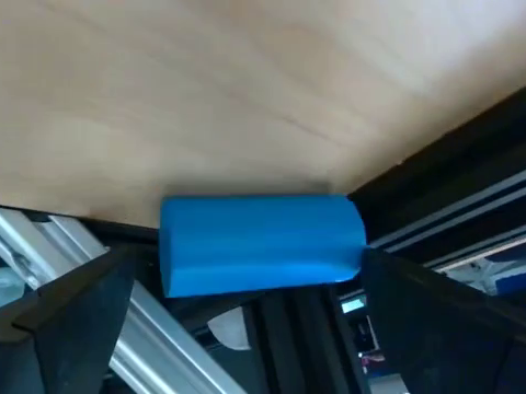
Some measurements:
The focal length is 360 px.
Give the sideways, vertical and forward/back distances from the fingertips to the blue cylinder. Roughly is fine.
=> Right: 0 mm; up: 8 mm; back: 2 mm.
